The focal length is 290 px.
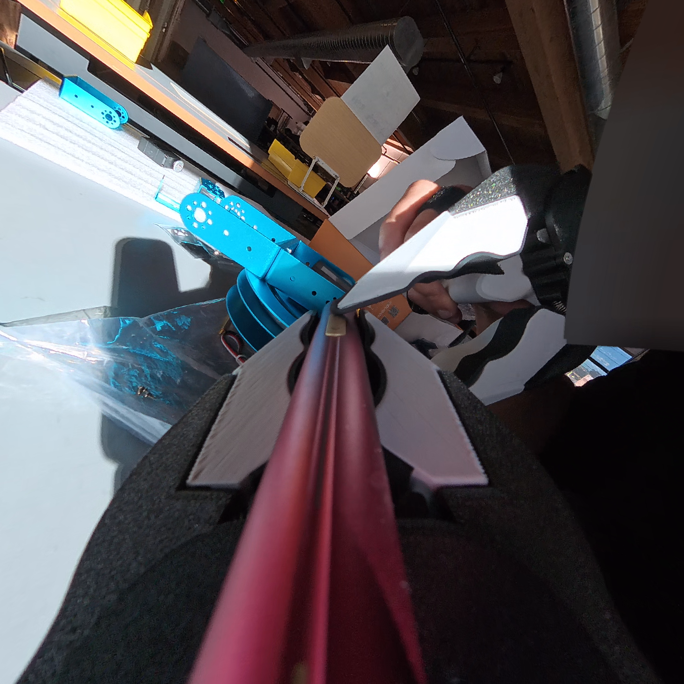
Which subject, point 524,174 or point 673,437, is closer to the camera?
point 524,174

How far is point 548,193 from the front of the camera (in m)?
0.14

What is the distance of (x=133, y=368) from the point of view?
0.562 feet

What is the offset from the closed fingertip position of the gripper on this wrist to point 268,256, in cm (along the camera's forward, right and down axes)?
(2.0, -4.4, -3.7)

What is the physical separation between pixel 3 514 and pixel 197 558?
112mm

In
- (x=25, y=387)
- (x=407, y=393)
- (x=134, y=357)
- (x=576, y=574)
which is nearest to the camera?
(x=576, y=574)

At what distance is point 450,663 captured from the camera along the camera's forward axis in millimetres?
38

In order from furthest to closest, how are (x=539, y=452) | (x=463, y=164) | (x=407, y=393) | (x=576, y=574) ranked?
1. (x=463, y=164)
2. (x=539, y=452)
3. (x=407, y=393)
4. (x=576, y=574)

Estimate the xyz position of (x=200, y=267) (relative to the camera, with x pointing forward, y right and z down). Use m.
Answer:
(0.305, -0.151, -0.080)

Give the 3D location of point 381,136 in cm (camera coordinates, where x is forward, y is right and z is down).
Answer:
(126.0, 17.1, -90.2)

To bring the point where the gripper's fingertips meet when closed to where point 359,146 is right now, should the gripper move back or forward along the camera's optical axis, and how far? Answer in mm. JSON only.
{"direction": "forward", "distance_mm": 1106}

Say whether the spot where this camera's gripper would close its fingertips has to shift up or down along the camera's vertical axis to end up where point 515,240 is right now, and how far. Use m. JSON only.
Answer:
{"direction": "up", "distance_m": 0.033}

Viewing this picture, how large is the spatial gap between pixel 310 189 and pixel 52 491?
159.4 cm

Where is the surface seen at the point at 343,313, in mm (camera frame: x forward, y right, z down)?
(121, 1, -12)

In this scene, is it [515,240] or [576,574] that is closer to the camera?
[576,574]

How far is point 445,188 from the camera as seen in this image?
157 mm

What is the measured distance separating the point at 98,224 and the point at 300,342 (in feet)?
0.86

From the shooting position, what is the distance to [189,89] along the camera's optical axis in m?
1.55

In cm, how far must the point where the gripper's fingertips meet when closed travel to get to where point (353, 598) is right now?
12.1

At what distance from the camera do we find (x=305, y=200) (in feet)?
4.12

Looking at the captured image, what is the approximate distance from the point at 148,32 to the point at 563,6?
3.18 m

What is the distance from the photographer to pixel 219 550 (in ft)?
0.16

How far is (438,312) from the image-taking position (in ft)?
0.70

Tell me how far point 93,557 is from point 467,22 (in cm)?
552.0

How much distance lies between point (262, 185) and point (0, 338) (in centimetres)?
137.0

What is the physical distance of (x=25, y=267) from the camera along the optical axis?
0.574 feet

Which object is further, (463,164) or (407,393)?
(463,164)
